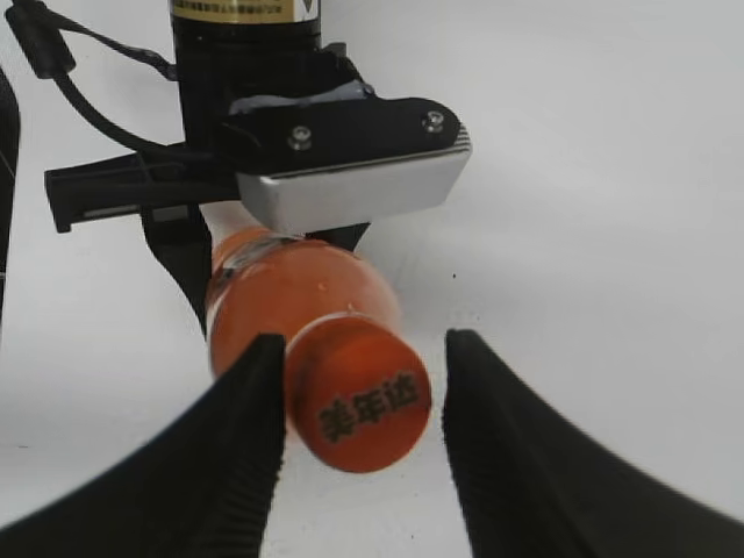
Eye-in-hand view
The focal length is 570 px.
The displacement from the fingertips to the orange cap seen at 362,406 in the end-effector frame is 0.1 inches left, 0.1 inches down and 0.3 inches back.
